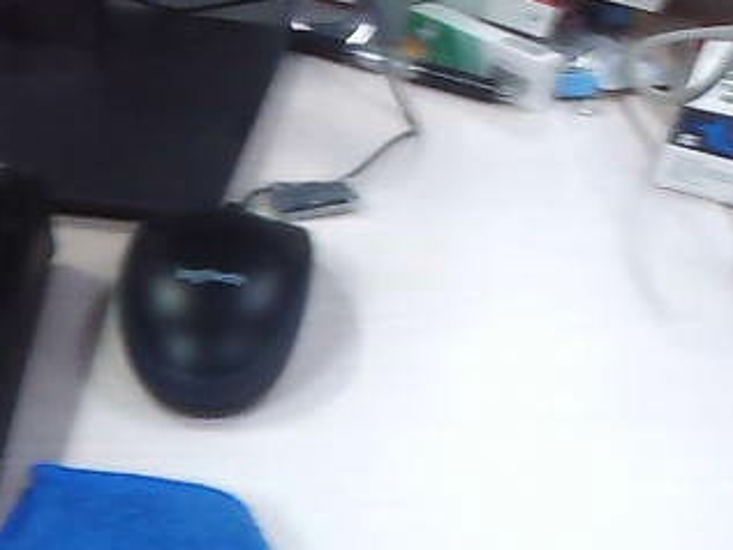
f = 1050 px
How far is the surface at (x=5, y=31) from where the picture was taken in cm? Answer in a sentence.
Measured from the camera, the surface at (x=5, y=31) is 52.5 cm away.
Say the depth of the surface at (x=724, y=151). (Unit: cm) Answer in a sentence.
The camera's distance to the surface at (x=724, y=151) comes out to 49.0 cm.
Depth-wise, which is further back, the surface at (x=220, y=280) or the surface at (x=646, y=144)? Answer in a sentence.
Depth comparison of the surface at (x=220, y=280) and the surface at (x=646, y=144): the farther is the surface at (x=646, y=144).
If you measured straight from the surface at (x=5, y=31) to the surface at (x=590, y=121) with a ruler, what would you get in cm? Answer in a sentence.
Taking depth into account, the surface at (x=5, y=31) and the surface at (x=590, y=121) are 29.2 cm apart.
Guess how far the surface at (x=447, y=107) is from the lens. (Unit: cm) Answer in a sentence.
Seen from the camera, the surface at (x=447, y=107) lies at a depth of 55.5 cm.
From where this photo was taken, how far away is the surface at (x=708, y=160) in cm? Answer in a sentence.
Along the camera's viewing axis, the surface at (x=708, y=160) is 48.6 cm out.
